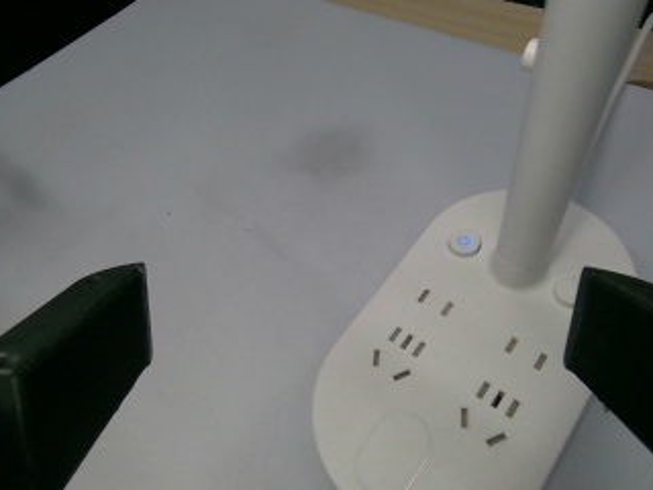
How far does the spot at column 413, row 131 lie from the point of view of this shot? 32.0 centimeters
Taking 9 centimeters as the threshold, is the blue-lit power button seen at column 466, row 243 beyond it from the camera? yes
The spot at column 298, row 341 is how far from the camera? 24.6 centimeters
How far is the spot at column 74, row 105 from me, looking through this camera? 44.3 centimeters
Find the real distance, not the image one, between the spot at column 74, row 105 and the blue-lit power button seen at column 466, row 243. 41.9 centimeters
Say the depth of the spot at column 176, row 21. 50.0 centimeters
